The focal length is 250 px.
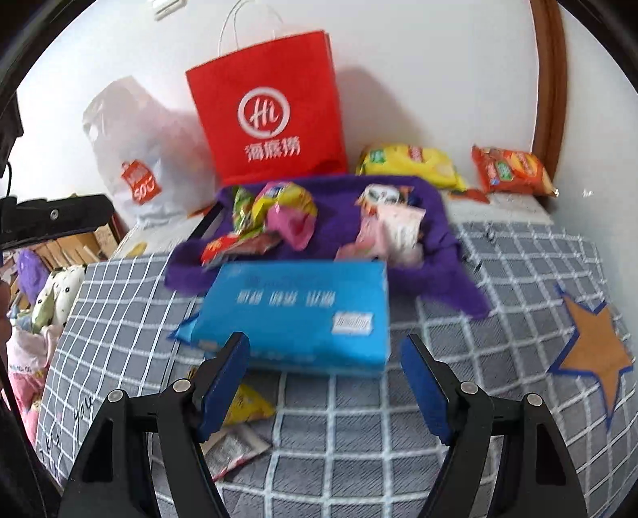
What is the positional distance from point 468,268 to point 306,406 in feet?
0.73

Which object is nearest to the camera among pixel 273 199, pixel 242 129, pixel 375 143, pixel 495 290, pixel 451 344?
pixel 451 344

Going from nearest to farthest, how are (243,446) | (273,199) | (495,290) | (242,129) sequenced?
(243,446), (495,290), (273,199), (242,129)

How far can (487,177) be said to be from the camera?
1.186ft

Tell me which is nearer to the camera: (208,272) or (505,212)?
(208,272)

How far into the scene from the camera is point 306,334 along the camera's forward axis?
0.534 feet

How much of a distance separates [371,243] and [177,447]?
0.22 m

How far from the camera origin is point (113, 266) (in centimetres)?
34.5

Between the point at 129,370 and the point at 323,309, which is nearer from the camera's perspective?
the point at 323,309

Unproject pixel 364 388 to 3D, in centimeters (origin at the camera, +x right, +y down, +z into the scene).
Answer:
(3.7, 10.4, 17.9)

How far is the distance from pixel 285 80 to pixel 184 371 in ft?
1.28

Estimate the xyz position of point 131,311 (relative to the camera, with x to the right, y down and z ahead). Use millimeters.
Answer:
(-269, 70, 276)

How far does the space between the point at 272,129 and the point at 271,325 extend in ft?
1.02

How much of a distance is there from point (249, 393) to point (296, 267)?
112 mm

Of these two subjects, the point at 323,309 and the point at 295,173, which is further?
the point at 295,173

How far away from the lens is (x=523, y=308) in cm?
19.3

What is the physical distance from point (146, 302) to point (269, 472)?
0.896 ft

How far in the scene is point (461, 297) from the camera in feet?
0.68

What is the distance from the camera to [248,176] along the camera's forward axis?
1.356 feet

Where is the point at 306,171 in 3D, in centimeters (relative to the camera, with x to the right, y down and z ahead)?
(-2.1, -14.4, 39.2)

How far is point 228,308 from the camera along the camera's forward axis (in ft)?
0.61

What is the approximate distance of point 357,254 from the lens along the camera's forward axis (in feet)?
0.77

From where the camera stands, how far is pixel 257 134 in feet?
1.17
